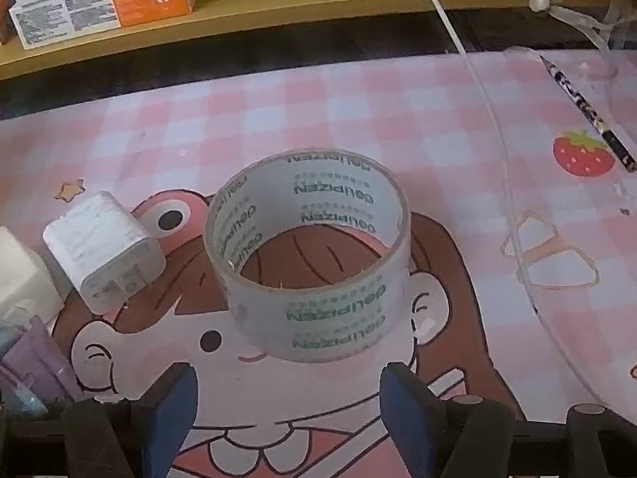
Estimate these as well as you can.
Operator: Ignore everything else; how wide is the white block at (102, 248)?
a. 0.3 inches
b. 1.6 inches
c. 1.0 inches
d. 0.6 inches
Robot: b
Operator: For the white block at (102, 248) and the pencil, which is farther from the camera?
a. the white block
b. the pencil
Robot: b
